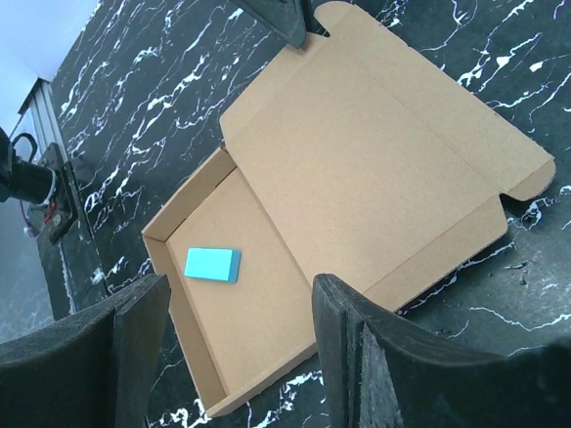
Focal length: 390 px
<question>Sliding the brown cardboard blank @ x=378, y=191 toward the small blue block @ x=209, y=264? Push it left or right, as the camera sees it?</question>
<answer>Left</answer>
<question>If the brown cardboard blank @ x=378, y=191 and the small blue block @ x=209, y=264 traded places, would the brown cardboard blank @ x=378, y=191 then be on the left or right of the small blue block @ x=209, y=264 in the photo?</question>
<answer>Left</answer>
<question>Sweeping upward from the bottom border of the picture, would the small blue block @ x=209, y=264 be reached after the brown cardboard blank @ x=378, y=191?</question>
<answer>No</answer>
